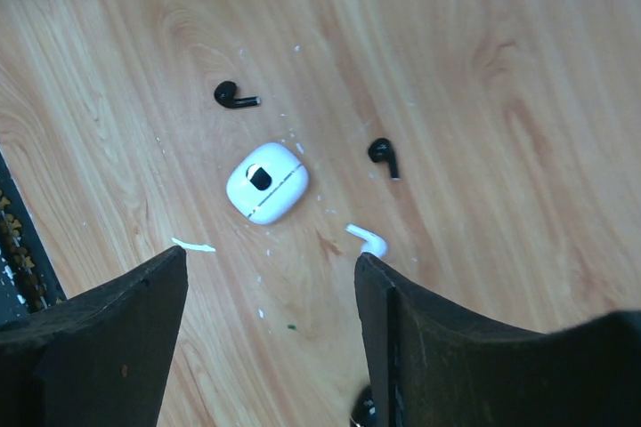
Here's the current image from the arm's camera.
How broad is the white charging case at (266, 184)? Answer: roughly 5.3 cm
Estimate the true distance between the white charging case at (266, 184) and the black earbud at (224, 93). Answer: roughly 7.2 cm
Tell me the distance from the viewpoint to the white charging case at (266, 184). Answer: roughly 25.5 cm
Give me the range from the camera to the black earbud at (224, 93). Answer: roughly 26.7 cm
